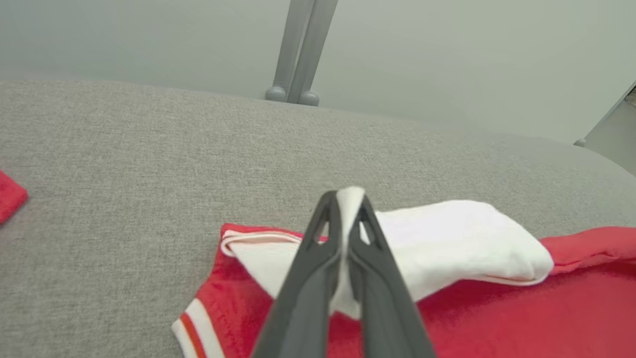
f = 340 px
<question>For the spot at pixel <207, 88> and the spot at pixel <541, 334>, how much farther from the camera is the first?</question>
<answer>41.8cm.</answer>
<question>Which is nearer to the camera, would you say: the spot at pixel <621, 300> or the spot at pixel <70, 56>?</question>
<answer>The spot at pixel <621, 300>.</answer>
<question>please estimate depth for the grey metal post located at <313, 27></question>
<answer>60.0cm.</answer>
<question>Could you estimate how far the spot at pixel <595, 333> is from the camera?</question>
<answer>22.1cm.</answer>
<question>From the camera's point of view, is the spot at pixel <476, 92> more than 43cm away? Write 1 for yes and 0 for no.</question>
<answer>1</answer>
<question>What's the length of the vector from the grey metal post located at <313, 27> to the spot at pixel <162, 123>?</question>
<answer>42.1cm.</answer>
